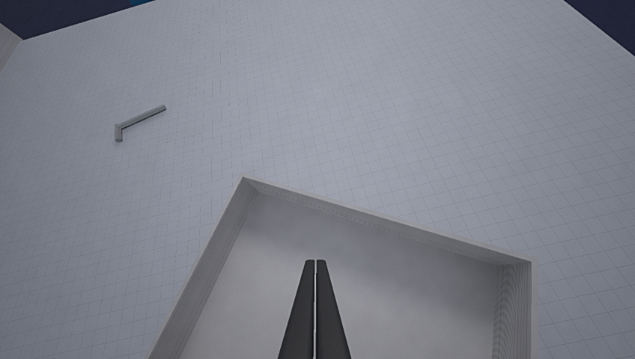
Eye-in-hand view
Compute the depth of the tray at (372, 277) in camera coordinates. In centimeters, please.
20.9 cm
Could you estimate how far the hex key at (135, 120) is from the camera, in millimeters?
344 mm
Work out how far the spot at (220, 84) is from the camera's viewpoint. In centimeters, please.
35.7 cm
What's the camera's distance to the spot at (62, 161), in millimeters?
339 mm
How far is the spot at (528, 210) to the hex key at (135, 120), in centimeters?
51.2 cm
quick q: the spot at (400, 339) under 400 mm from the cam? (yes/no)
yes
